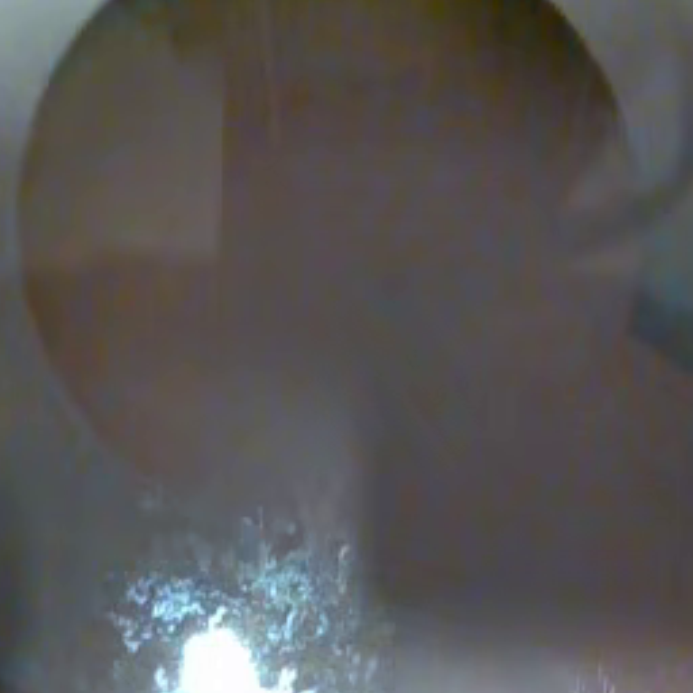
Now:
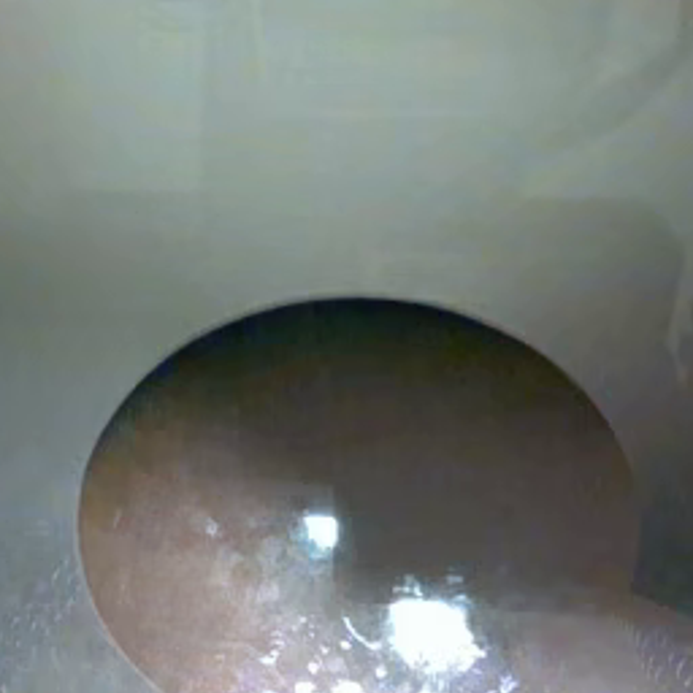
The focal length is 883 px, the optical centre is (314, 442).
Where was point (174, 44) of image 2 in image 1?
out of view
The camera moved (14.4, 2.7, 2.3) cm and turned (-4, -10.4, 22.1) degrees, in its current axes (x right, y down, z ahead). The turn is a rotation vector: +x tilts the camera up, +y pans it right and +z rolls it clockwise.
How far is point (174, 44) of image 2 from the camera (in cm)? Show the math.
Match in image 1: out of view, so can't triangulate
Depth ≈ 5.8 cm
